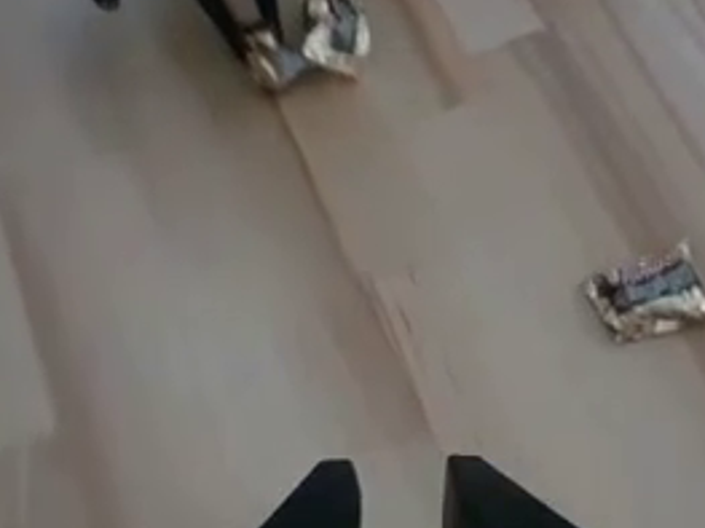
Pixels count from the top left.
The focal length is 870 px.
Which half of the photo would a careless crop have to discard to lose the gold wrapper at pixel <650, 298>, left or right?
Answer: right
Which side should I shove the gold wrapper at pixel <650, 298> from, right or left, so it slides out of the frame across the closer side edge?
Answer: left
